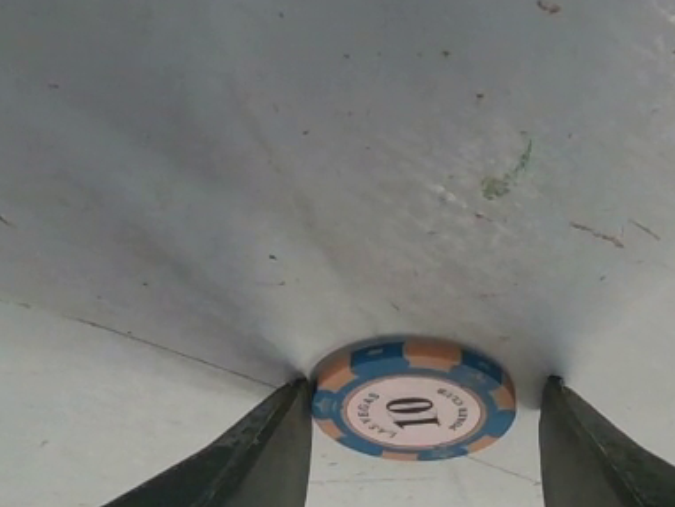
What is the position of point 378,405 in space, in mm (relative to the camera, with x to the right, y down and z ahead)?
(8, 29, 146)

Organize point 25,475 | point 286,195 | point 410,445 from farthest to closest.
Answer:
point 25,475, point 410,445, point 286,195

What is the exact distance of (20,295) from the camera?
0.440ft

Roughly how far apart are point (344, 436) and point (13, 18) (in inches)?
3.83

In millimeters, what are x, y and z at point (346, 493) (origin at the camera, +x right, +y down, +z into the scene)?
(2, 58, 183)

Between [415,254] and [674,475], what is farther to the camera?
[415,254]

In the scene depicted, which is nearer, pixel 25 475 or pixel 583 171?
pixel 583 171

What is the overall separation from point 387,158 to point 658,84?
3.6 centimetres

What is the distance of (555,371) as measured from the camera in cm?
13.7

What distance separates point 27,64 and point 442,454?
0.351 ft

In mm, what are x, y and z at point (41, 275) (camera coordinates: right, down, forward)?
(-47, 4, 130)

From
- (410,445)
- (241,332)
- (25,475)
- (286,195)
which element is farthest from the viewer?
(25,475)

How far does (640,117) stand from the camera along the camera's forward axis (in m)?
0.095

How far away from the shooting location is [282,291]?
127 mm

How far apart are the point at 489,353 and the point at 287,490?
0.042 metres

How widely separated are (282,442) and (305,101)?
0.053 meters

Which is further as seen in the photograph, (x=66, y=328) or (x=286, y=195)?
(x=66, y=328)

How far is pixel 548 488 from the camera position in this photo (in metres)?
0.135

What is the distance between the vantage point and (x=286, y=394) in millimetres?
135

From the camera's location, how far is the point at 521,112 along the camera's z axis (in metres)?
0.096

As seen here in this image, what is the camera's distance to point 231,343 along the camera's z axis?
0.139 meters

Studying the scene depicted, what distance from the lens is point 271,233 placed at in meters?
0.117
